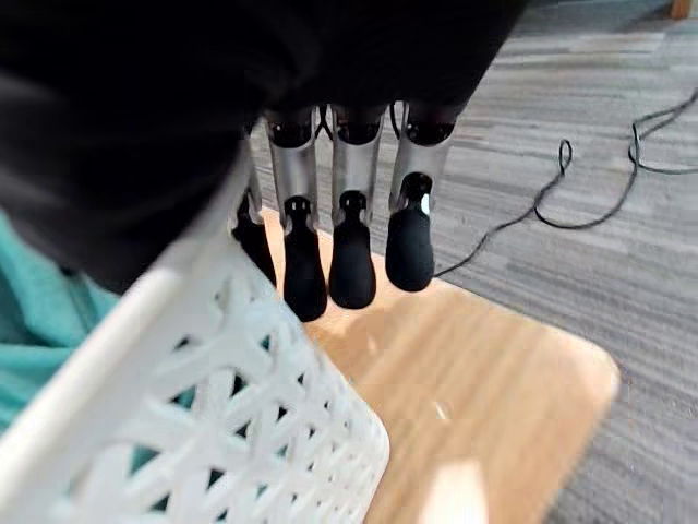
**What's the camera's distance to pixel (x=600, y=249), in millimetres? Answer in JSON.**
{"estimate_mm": 802}

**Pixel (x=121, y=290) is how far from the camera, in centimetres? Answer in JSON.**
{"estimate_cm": 6.3}

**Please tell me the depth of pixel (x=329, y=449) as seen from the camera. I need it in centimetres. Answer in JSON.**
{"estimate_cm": 11.9}

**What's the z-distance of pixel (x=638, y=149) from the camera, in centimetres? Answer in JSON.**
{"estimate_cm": 89.6}

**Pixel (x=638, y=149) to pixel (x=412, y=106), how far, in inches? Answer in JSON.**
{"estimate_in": 44.9}

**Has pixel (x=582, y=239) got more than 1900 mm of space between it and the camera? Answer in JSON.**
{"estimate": false}

